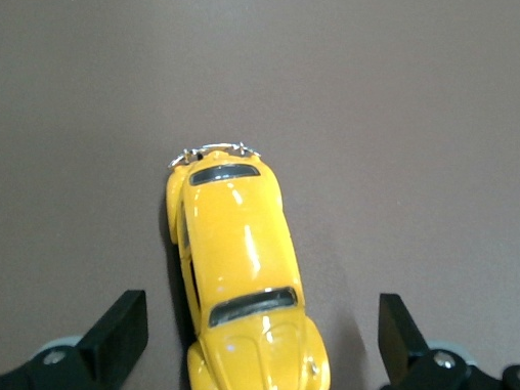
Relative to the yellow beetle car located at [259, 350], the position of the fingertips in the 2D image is higher.
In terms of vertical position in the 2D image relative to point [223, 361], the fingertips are further up.
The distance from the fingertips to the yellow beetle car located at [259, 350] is 0.04 m.
